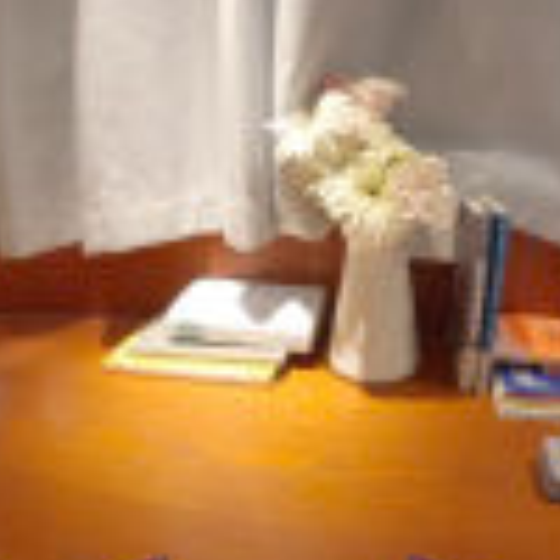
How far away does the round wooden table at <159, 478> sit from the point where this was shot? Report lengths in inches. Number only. 18.5
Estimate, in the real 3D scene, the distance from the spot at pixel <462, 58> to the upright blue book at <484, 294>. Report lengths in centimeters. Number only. 36.6
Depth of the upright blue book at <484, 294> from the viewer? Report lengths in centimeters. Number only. 55.6
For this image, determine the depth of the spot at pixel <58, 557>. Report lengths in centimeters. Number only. 36.1
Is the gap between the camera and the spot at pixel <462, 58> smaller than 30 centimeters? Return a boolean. false
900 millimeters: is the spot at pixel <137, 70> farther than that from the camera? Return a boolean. false
